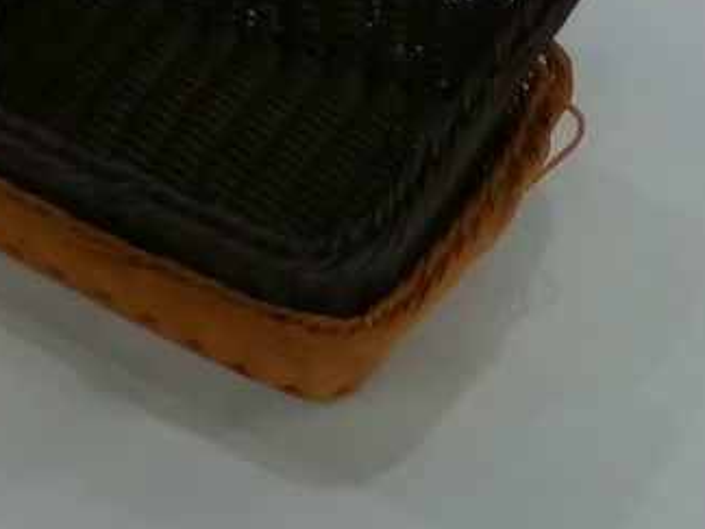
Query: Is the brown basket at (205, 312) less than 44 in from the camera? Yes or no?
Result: yes
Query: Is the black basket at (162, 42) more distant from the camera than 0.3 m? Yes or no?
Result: yes
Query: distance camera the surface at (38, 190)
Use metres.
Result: approx. 0.50 m
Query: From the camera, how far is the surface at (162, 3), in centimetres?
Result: approx. 65 cm
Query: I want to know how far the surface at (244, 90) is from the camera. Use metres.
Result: approx. 0.61 m
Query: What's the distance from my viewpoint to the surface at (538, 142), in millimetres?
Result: approx. 509 mm
